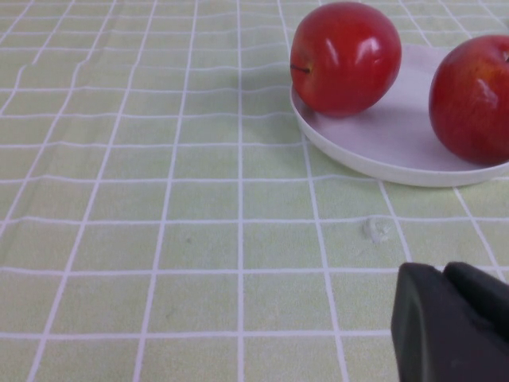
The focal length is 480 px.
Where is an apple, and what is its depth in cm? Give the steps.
Position in the image: (346, 56)
Edges: (292, 46), (398, 72)
Apparent span = sqrt((398 - 292)**2 + (72 - 46)**2) = 109 px
Physical span ~ 7.9 cm
Depth = focal length * physical span / apparent span = 480 * 7.9 / 109 = 34.8 cm
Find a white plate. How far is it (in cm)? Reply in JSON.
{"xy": [390, 135], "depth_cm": 36.2}
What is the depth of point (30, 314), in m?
0.246
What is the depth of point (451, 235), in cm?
28.9
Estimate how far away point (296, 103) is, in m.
0.372
